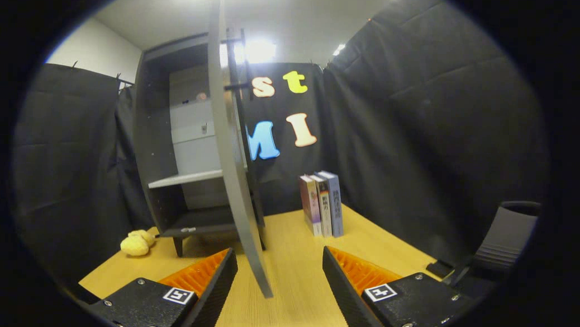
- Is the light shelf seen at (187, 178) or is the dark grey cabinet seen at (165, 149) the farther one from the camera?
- The dark grey cabinet.
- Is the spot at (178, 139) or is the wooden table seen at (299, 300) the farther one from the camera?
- The spot at (178, 139).
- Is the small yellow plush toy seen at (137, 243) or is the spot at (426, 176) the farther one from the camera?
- The spot at (426, 176).
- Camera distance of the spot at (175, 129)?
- ~738 mm.
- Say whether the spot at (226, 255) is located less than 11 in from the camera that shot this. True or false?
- True.
